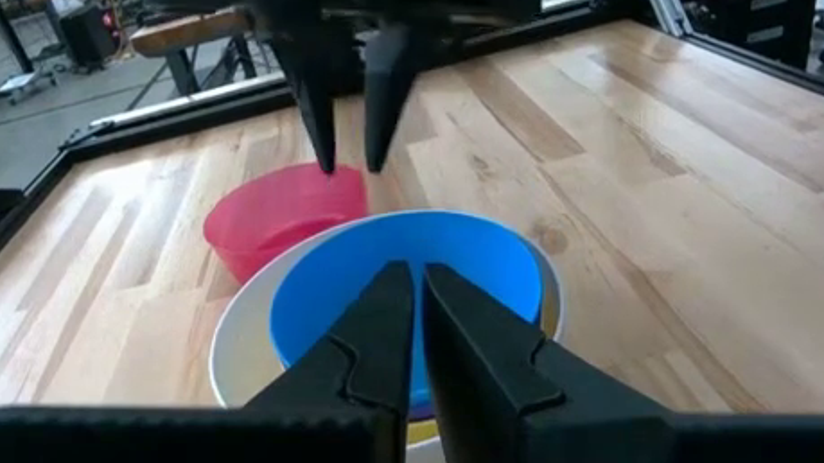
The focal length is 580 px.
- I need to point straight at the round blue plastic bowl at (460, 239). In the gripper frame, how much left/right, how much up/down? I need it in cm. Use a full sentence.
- Aligning the claw with the round blue plastic bowl at (460, 239) in the gripper's own frame takes 3.7 cm right and 6.4 cm down.
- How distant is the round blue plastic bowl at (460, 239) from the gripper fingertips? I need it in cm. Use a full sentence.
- The Euclidean distance from the gripper fingertips to the round blue plastic bowl is 18.5 cm.
